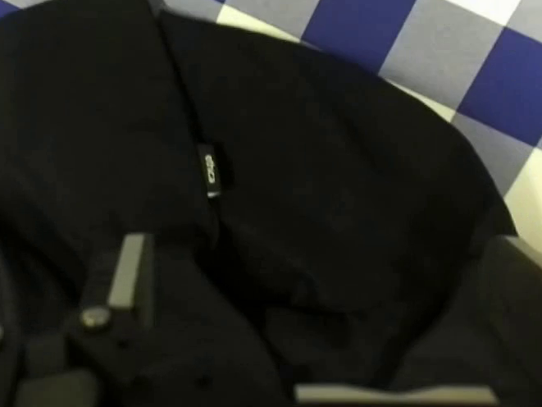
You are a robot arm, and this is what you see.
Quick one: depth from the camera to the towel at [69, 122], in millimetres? Its depth is about 300 millimetres.
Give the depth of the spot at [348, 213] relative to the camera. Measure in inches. It's about 11.9 inches away.
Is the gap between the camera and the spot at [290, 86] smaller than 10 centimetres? No.
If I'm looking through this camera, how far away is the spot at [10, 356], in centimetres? I'd say 10.1 centimetres.
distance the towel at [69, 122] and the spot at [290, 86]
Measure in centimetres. About 11.4 centimetres.
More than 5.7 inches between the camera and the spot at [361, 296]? Yes.
